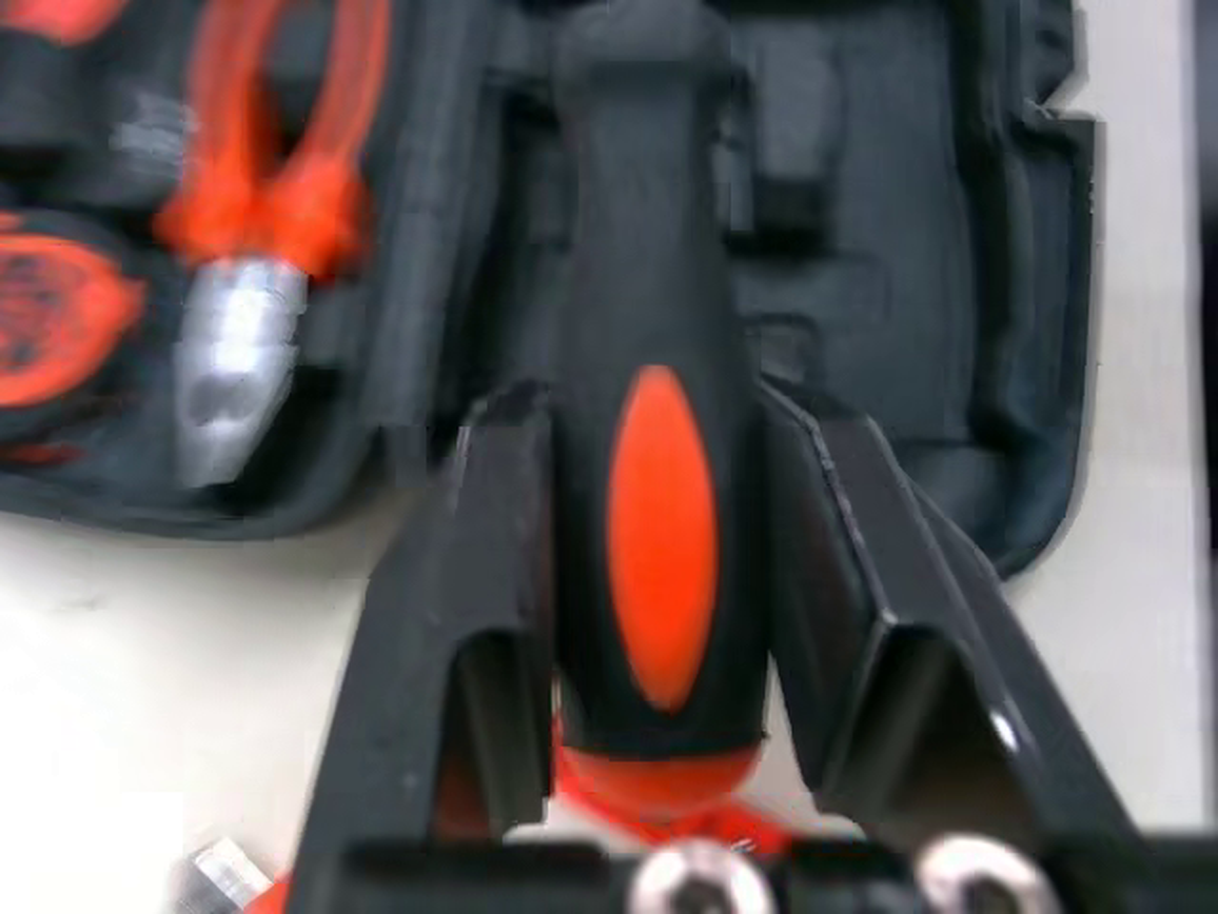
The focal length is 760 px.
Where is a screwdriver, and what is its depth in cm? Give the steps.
Pixel: (657, 513)
Edge pixels: (555, 410), (759, 406)
Size in pixels = sqrt((759 - 555)^2 + (410 - 406)^2) = 204 px
Real size: about 2.1 cm
Distance = focal length * real size / size in pixels = 760 * 2.1 / 204 = 7.8 cm
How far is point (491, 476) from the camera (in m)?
0.07
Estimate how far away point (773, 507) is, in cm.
7.6
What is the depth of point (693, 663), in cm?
7.4
